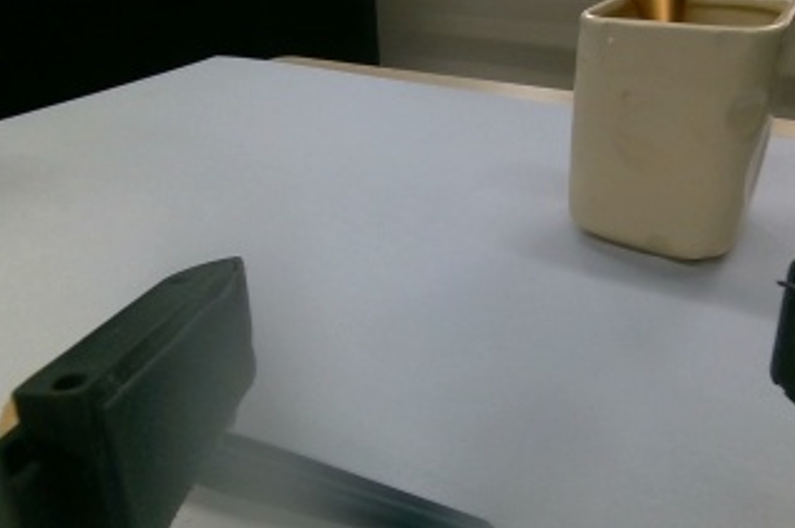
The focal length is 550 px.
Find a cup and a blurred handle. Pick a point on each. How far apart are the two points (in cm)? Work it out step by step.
Cup: at (672, 129), depth: about 22.7 cm
Blurred handle: at (345, 506), depth: about 15.8 cm
Difference across the image: about 17.3 cm
Depth difference = 22.7 - 15.8 = 6.9 cm
Total distance = sqrt(difference across the image^2 + depth difference^2) = sqrt(17.3^2 + 6.9^2) = 18.6 cm
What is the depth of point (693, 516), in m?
0.157
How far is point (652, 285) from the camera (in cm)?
24.8
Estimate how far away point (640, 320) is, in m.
0.228
